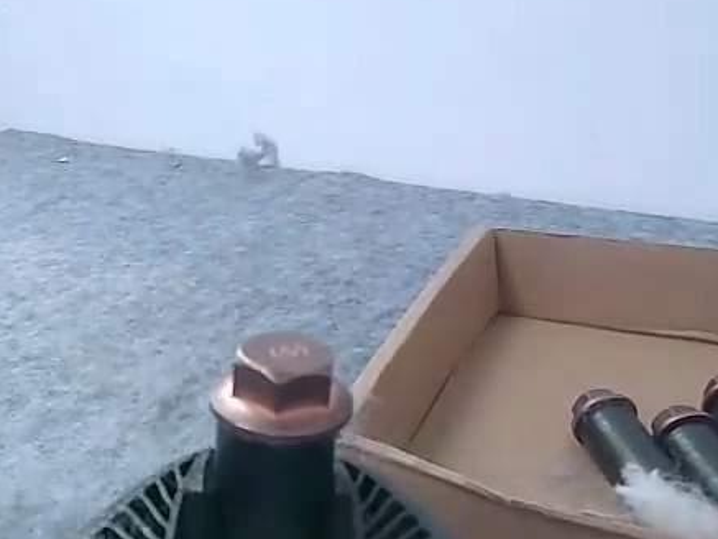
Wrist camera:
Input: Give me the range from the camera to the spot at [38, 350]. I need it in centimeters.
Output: 32.2 cm
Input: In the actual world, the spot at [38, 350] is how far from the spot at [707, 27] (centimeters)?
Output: 35.1 cm
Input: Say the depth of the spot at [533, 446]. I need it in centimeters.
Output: 24.6 cm
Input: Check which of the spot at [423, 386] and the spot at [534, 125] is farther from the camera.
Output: the spot at [534, 125]
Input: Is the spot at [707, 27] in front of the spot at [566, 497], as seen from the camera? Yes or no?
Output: no
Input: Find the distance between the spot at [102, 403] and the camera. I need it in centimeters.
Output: 28.3 cm
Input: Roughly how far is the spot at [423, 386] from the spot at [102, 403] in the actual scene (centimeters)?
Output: 12.6 cm
